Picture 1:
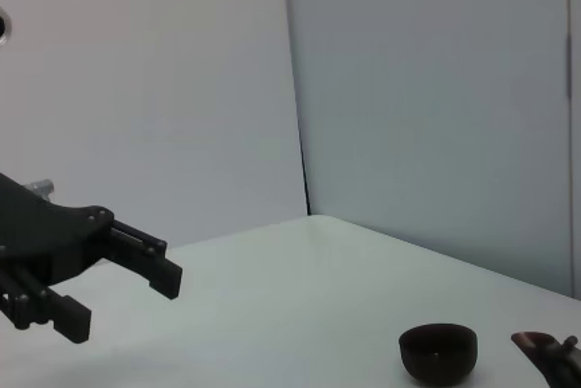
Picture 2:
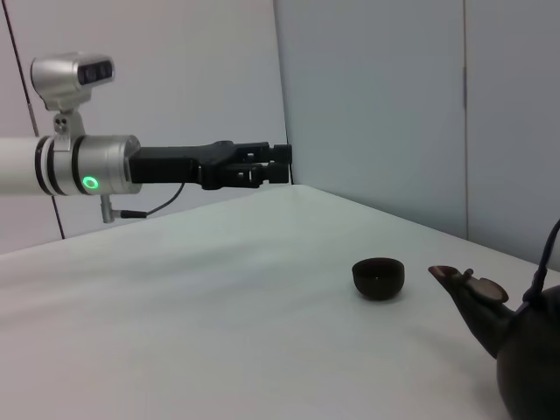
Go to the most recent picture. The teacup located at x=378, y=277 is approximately 0.049m in width.
